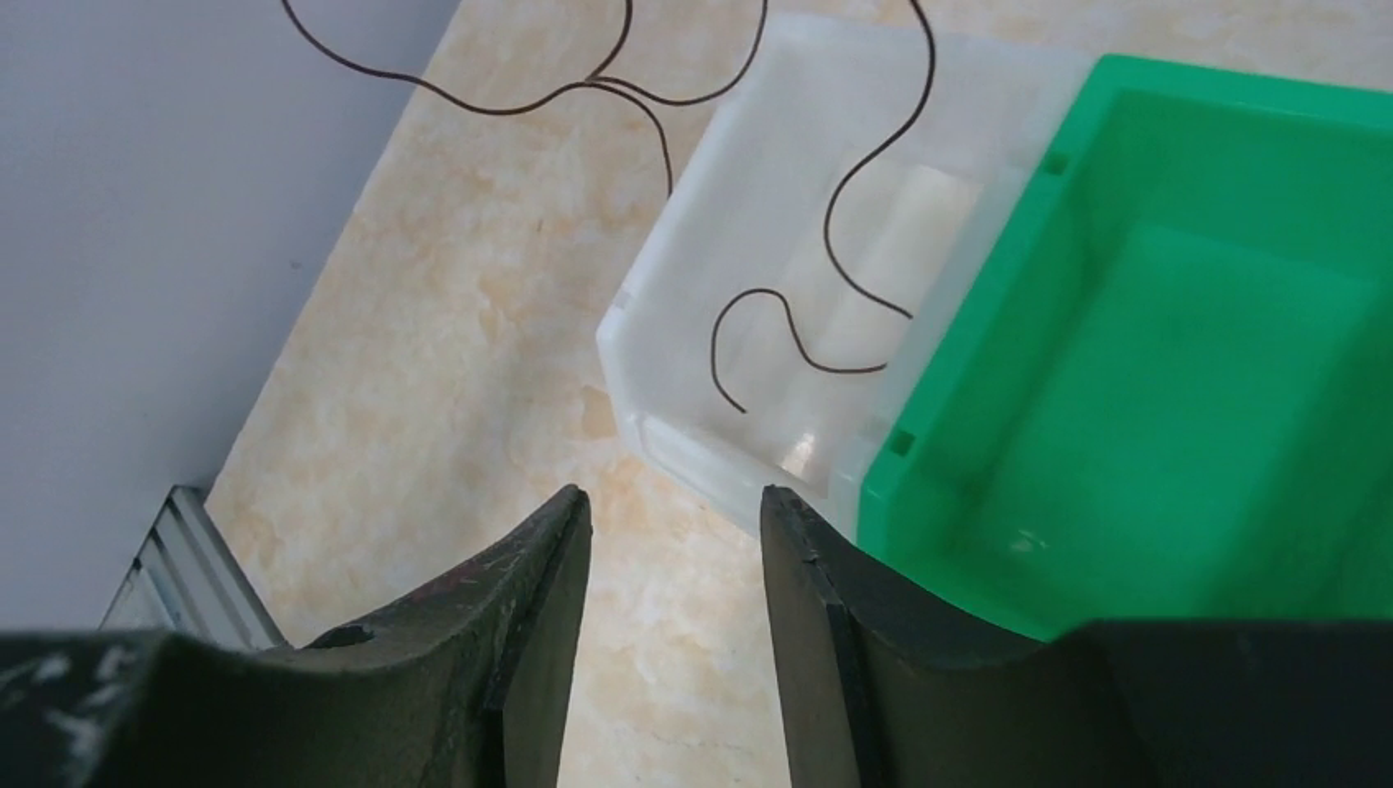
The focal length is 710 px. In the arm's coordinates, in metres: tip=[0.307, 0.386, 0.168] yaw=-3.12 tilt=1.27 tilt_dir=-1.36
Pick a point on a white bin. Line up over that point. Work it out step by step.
White bin: at (825, 97)
Spot straight below the gripper: (889, 568)
Gap right in the picture ≈ 0.008 m (measured in the arm's xy plane; from this camera angle, the point appears left of the landing spot)
Gap up in the picture ≈ 0.176 m
Picture right, in the arm's axes = (cos(yaw), sin(yaw)) = (cos(-3.12), sin(-3.12)) = (-1.000, -0.022)
Picture up, in the arm's axes = (-sin(yaw), cos(yaw)) = (0.022, -1.000)
Move = gap right × picture right + gap up × picture up = 0.008 × (-1.000, -0.022) + 0.176 × (0.022, -1.000) = (-0.004, -0.176) m
New position = tip + move = (0.307, 0.386) + (-0.004, -0.176) = (0.303, 0.210) m
Length of the move = √((-0.004)² + (-0.176)²) = 0.176 m
Lined up to begin with (within 0.02 m)? 0.176 ≥ 0.02, so no
